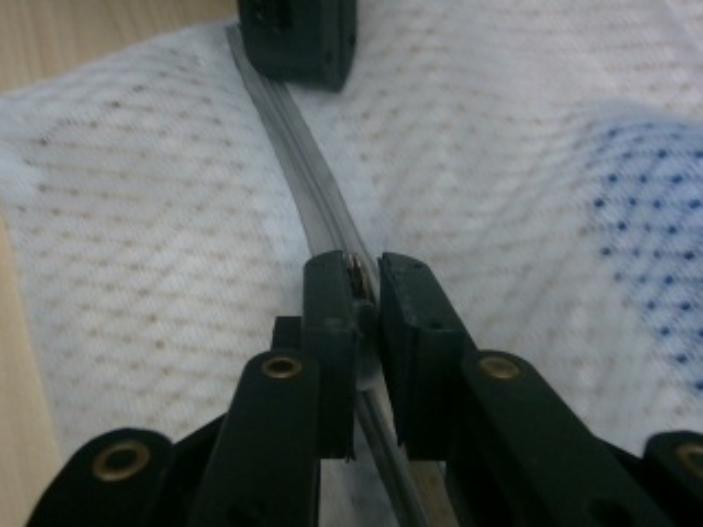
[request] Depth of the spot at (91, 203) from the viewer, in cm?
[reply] 11.5 cm
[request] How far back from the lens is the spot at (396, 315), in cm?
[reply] 8.0 cm
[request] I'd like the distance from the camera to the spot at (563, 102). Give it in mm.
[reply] 130 mm
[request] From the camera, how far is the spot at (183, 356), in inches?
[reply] 4.3 in
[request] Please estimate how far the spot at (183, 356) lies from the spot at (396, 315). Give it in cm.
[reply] 5.6 cm
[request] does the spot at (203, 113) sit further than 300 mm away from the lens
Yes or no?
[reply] No
